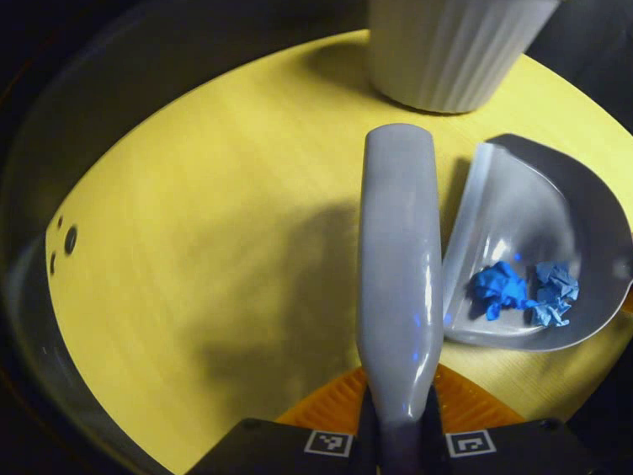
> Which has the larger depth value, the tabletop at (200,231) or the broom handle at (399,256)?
tabletop
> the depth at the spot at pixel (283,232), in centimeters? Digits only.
25.2
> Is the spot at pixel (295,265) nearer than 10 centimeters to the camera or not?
No
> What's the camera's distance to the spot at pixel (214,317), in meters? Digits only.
0.236
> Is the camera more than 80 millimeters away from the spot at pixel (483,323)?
Yes
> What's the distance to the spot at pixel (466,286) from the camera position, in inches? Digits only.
7.3
